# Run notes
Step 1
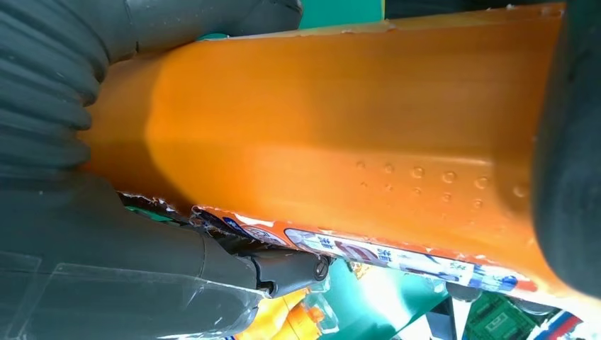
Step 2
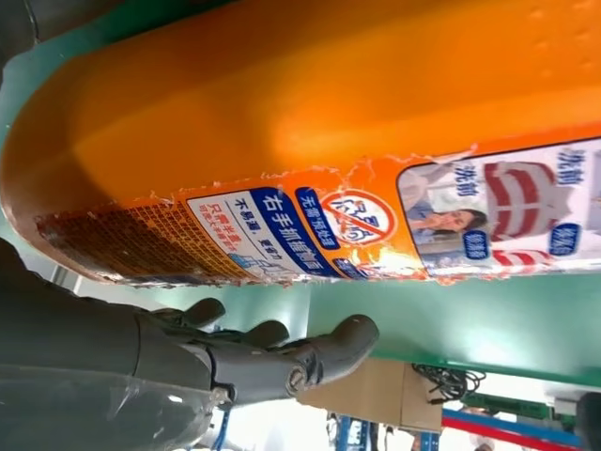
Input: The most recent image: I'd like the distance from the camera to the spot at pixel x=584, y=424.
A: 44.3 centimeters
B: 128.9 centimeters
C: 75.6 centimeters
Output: C
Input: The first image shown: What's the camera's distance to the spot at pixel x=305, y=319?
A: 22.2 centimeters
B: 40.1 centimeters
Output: B
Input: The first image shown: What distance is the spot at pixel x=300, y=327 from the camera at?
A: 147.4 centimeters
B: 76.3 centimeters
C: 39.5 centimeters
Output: C
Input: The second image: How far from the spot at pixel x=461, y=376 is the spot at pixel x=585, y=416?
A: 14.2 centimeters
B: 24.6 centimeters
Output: B
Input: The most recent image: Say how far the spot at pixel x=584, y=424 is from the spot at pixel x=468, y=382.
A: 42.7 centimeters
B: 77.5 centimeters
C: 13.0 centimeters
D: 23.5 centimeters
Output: D
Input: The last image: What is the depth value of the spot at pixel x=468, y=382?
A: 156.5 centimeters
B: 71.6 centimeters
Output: B
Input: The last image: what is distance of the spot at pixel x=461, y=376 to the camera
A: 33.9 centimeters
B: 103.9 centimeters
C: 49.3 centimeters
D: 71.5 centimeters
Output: D
